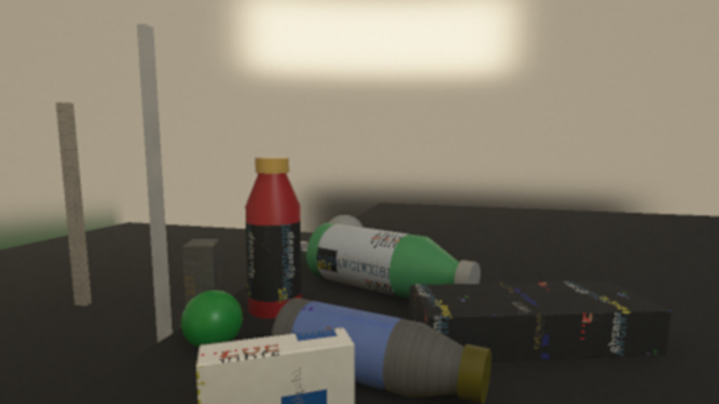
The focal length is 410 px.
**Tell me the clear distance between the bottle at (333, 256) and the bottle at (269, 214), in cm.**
approx. 4.5 cm

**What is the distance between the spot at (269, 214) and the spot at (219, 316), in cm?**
approx. 9.5 cm

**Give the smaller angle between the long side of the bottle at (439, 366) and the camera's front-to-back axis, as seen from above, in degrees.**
approx. 63°

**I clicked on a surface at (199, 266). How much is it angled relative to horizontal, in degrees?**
approx. 90°

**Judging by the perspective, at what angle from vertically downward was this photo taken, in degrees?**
approx. 83°

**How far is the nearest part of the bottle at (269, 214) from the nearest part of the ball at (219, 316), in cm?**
approx. 3.7 cm

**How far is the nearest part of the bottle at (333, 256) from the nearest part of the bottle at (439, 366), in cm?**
approx. 10.2 cm

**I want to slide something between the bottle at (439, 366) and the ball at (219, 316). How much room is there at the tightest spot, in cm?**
approx. 4.2 cm

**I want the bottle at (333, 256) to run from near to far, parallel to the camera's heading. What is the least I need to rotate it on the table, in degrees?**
approx. 54°

